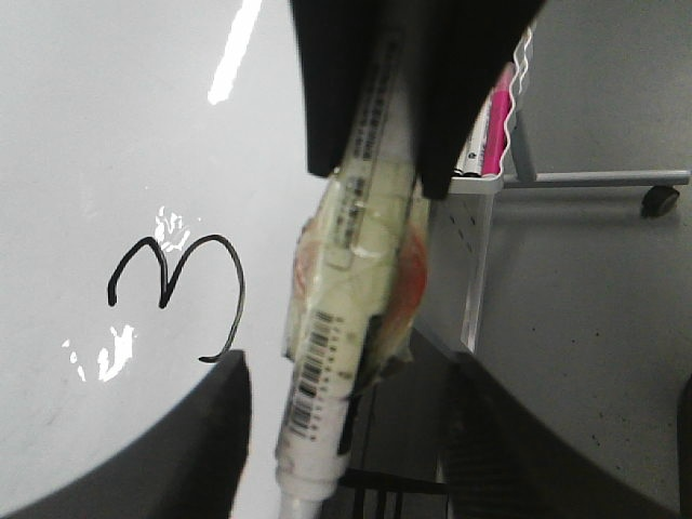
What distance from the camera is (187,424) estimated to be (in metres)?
0.08

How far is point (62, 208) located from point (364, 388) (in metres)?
0.21

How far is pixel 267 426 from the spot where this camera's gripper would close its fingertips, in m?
0.17

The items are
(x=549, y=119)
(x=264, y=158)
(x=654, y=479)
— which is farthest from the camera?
(x=549, y=119)

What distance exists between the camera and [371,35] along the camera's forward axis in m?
0.09

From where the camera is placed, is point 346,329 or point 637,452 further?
point 637,452

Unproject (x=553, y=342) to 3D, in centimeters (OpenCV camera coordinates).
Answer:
(40.7, 20.6, 105.7)

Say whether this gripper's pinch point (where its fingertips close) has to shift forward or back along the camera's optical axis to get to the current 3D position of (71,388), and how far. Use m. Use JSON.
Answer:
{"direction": "forward", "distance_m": 0.120}

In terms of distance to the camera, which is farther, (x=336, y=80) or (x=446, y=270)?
(x=446, y=270)

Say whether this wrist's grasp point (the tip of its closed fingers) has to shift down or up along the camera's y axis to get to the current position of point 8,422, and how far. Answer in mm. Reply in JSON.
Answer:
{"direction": "down", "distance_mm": 43}

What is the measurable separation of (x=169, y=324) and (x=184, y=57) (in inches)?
5.79

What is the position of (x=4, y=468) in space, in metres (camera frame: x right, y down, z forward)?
(-0.139, 0.094, 0.218)

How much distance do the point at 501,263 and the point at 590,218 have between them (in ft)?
0.67

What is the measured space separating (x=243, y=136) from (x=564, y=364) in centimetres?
91.7

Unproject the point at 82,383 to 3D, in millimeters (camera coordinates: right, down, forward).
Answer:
(-117, 65, 239)

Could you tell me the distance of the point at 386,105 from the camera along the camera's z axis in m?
0.09

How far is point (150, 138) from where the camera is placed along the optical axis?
0.28 m

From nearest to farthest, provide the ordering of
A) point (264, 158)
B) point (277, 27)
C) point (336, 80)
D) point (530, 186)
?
point (336, 80) < point (264, 158) < point (277, 27) < point (530, 186)

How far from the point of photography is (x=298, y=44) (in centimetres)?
8.7

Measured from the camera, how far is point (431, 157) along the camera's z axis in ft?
0.31

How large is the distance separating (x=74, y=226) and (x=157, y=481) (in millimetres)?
216

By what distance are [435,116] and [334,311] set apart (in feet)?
0.13

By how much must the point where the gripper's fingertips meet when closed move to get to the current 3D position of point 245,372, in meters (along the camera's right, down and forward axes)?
(-0.020, -0.006, -0.008)

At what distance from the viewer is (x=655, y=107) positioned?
3.865 ft

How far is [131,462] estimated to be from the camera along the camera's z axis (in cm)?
7.1

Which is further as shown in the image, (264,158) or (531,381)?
(531,381)

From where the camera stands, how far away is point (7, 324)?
9.07 inches
